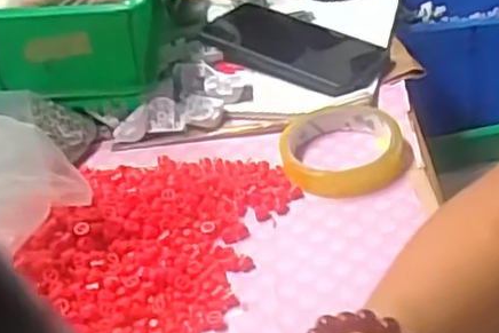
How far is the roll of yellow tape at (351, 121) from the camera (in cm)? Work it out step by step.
Edges: (279, 150), (408, 150)
Real size parallel to the image plane ≈ 9.5 cm
Apparent size = 408 - 279 = 129 px
Focal length ≈ 720 px
Depth = focal length * real size / apparent size = 720 * 9.5 / 129 = 53.0 cm
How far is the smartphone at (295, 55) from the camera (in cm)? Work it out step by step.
Edges: (210, 21), (377, 79)
Real size parallel to the image plane ≈ 15.5 cm
Apparent size = sqrt((377 - 210)^2 + (79 - 21)^2) = 177 px
Depth = focal length * real size / apparent size = 720 * 15.5 / 177 = 63.1 cm
